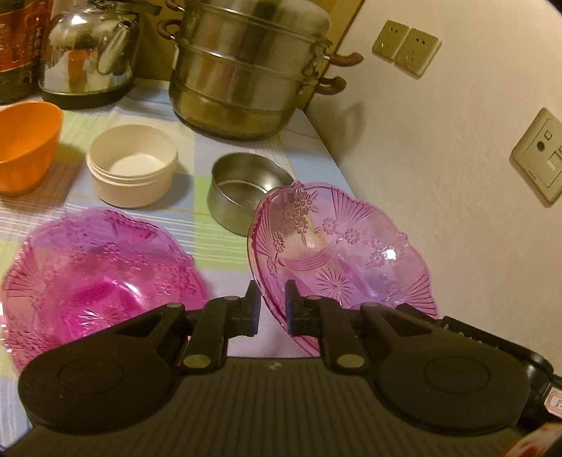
the large steel steamer pot seen at (245, 66) distance from lens = 35 centimeters.
pixel (294, 125) distance to camera = 60 centimeters.
d_depth(the small steel bowl seen at (245, 193), the checked tablecloth seen at (197, 225)) = 6 centimeters.
depth of the cream plastic bowl seen at (131, 163) = 33 centimeters.
the steel kettle seen at (87, 52) or pixel (374, 225) farther away = The steel kettle seen at (87, 52).
pixel (372, 63) range from camera = 46 centimeters.
distance from camera to pixel (276, 13) = 29 centimeters.
the large steel steamer pot seen at (245, 66) to the checked tablecloth seen at (197, 225) dist = 25 centimeters.
